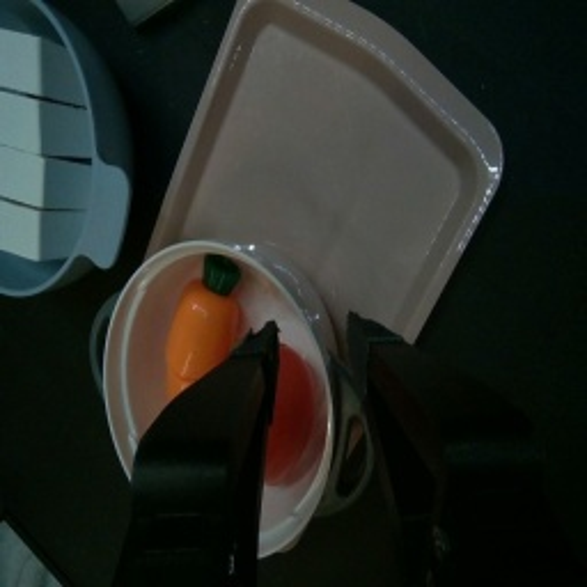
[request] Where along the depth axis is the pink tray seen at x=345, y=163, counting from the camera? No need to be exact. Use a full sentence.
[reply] The pink tray seen at x=345, y=163 sits 187 millimetres from the camera.
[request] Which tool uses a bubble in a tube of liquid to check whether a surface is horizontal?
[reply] A spirit level
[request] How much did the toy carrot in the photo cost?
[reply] Can't tell from the photo
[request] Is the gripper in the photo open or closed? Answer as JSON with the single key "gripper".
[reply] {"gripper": "open"}
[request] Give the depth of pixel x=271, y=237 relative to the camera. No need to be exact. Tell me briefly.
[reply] The depth of pixel x=271, y=237 is 201 millimetres.
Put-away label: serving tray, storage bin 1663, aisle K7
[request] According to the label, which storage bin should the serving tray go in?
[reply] Bin 1663
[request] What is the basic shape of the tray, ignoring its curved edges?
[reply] Roughly rectangular
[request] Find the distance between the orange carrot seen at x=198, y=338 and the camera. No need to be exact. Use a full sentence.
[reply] The orange carrot seen at x=198, y=338 sits 180 millimetres from the camera.
